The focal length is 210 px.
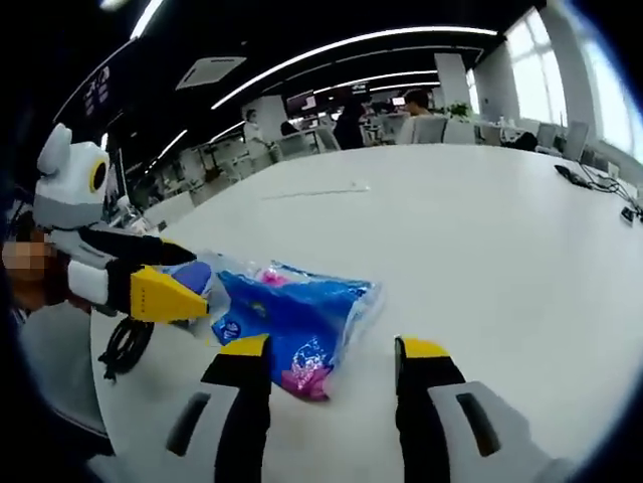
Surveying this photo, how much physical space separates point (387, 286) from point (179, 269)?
0.32 meters

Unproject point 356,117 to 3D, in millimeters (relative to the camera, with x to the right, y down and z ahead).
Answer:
(273, -1386, 1986)

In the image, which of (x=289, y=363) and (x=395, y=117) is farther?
(x=395, y=117)

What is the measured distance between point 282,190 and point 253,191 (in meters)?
0.16

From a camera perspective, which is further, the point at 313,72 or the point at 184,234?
the point at 313,72

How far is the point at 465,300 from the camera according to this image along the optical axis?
5.75 inches

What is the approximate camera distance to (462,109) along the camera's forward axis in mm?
2312

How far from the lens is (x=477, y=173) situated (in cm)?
38.1

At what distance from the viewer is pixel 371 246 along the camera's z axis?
0.24 meters

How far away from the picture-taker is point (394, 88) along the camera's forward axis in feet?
14.05

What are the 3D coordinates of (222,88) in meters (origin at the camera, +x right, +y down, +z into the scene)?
(-2.393, -3.475, 3.259)

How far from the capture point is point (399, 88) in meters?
4.27

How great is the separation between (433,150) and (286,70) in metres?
5.19

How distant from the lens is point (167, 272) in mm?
291

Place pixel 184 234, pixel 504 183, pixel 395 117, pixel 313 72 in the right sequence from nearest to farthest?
pixel 504 183 → pixel 184 234 → pixel 395 117 → pixel 313 72

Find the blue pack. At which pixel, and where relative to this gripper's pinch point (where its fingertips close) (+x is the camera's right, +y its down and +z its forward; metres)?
(296, 317), offset (-0.036, -0.002, 0.021)

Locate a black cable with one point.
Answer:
(126, 347)

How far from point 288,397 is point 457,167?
21.94 inches

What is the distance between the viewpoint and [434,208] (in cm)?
28.5
